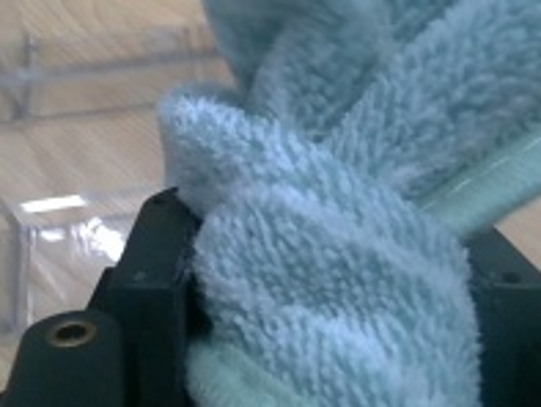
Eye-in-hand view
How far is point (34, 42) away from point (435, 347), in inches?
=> 10 inches
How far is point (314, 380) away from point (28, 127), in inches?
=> 9 inches
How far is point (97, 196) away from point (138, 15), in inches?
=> 4 inches
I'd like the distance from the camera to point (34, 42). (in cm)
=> 28 centimetres
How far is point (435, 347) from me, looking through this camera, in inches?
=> 3 inches
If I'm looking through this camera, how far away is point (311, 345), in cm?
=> 7 centimetres
